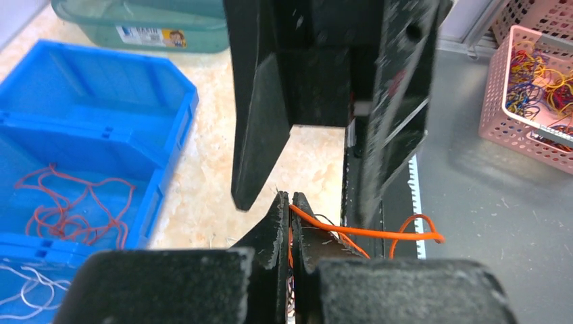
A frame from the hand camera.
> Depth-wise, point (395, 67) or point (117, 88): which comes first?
Point (395, 67).
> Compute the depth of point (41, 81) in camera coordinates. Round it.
Around 45 cm.
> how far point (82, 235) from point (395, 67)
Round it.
Around 47 cm.
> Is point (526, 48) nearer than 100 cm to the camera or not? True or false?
True.
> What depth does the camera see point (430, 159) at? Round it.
Around 55 cm.
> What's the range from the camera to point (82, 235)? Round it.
Around 41 cm.
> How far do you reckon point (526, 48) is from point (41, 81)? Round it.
Around 94 cm.
